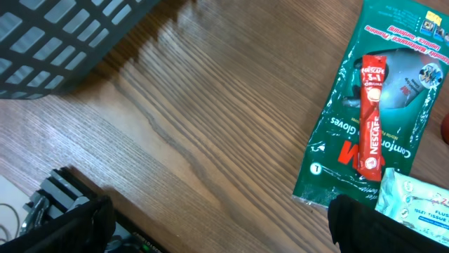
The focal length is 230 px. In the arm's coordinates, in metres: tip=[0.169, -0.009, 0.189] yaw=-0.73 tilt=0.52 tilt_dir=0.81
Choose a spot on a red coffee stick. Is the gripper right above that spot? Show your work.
Red coffee stick: pixel (374, 62)
Going straight down, the gripper lands at: (222, 162)
Gap right in the picture: about 0.192 m
Gap up in the picture: about 0.127 m
Picture right, in the arm's axes = (cos(yaw), sin(yaw)) = (cos(-0.73), sin(-0.73)) = (0.745, -0.667)
Picture up, in the arm's axes = (-sin(yaw), cos(yaw)) = (0.667, 0.745)
Move = gap right * picture right + gap up * picture up = 0.192 * (0.745, -0.667) + 0.127 * (0.667, 0.745) = (0.228, -0.033) m
Goal = tip + move = (0.169, -0.009) + (0.228, -0.033) = (0.397, -0.042) m
Distance to move = sqrt(0.228^2 + (-0.033)^2) = 0.230 m
Lined up (within 0.02 m)? 0.230 >= 0.02, so no
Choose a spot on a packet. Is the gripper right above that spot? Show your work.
Packet: pixel (401, 31)
Going straight down, the gripper lands at: (222, 162)
Gap right in the picture: about 0.228 m
Gap up in the picture: about 0.169 m
Picture right, in the arm's axes = (cos(yaw), sin(yaw)) = (cos(-0.73), sin(-0.73)) = (0.745, -0.667)
Picture up, in the arm's axes = (-sin(yaw), cos(yaw)) = (0.667, 0.745)
Move = gap right * picture right + gap up * picture up = 0.228 * (0.745, -0.667) + 0.169 * (0.667, 0.745) = (0.283, -0.026) m
Goal = tip + move = (0.169, -0.009) + (0.283, -0.026) = (0.452, -0.035) m
Distance to move = sqrt(0.283^2 + (-0.026)^2) = 0.284 m
Lined up (within 0.02 m)? 0.284 >= 0.02, so no
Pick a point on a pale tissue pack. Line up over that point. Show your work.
Pale tissue pack: pixel (412, 202)
Going straight down, the gripper lands at: (222, 162)
Gap right in the picture: about 0.224 m
Gap up in the picture: about -0.043 m
Picture right, in the arm's axes = (cos(yaw), sin(yaw)) = (cos(-0.73), sin(-0.73)) = (0.745, -0.667)
Picture up, in the arm's axes = (-sin(yaw), cos(yaw)) = (0.667, 0.745)
Move = gap right * picture right + gap up * picture up = 0.224 * (0.745, -0.667) + (-0.043) * (0.667, 0.745) = (0.138, -0.181) m
Goal = tip + move = (0.169, -0.009) + (0.138, -0.181) = (0.307, -0.190) m
Distance to move = sqrt(0.138^2 + (-0.181)^2) = 0.228 m
Lined up before the move (within 0.02 m)? 0.228 >= 0.02, so no
